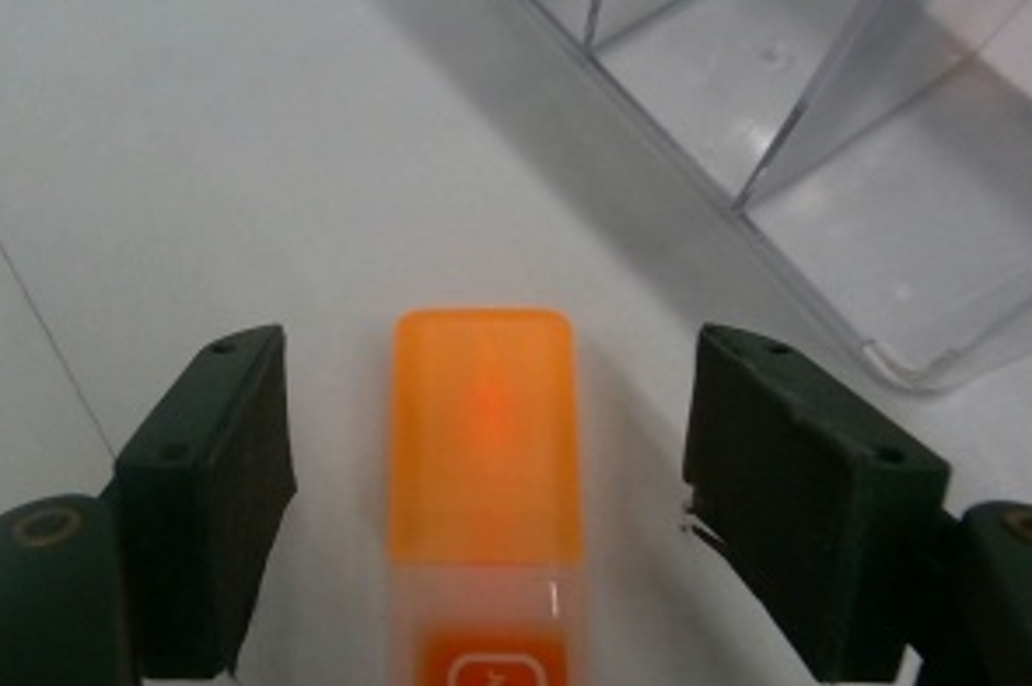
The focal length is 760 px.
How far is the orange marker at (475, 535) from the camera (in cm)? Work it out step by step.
Real size ≈ 2.5 cm
Edge pixels: (390, 535), (578, 535)
Size in the image = 578 − 390 = 188 px
Distance from the camera = focal length × real size / size in the image = 760 × 2.5 / 188 = 10.1 cm
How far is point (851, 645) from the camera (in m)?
0.07
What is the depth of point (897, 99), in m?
0.14
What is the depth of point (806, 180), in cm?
13.2
